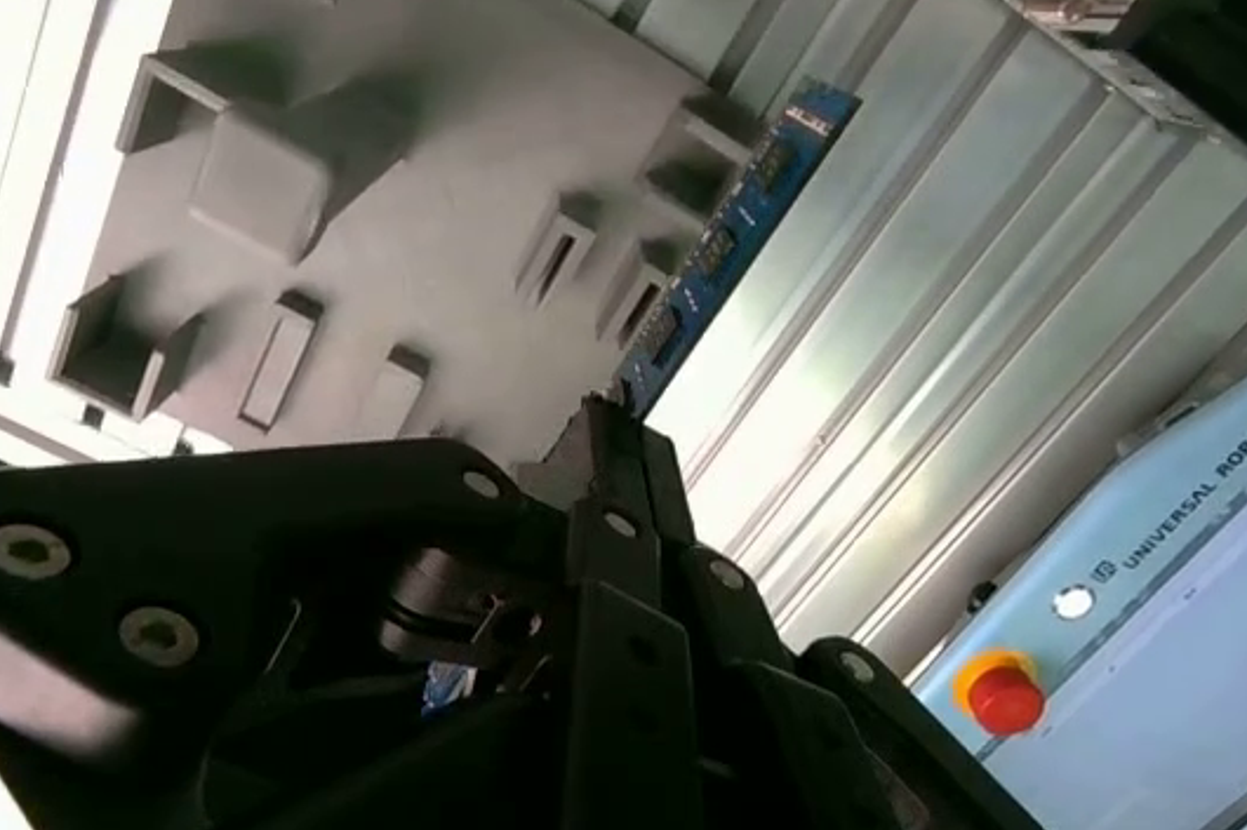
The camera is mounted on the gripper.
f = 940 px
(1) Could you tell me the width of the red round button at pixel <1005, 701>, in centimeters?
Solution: about 2.9 cm
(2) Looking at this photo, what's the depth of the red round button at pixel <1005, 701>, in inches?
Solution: about 15.4 in
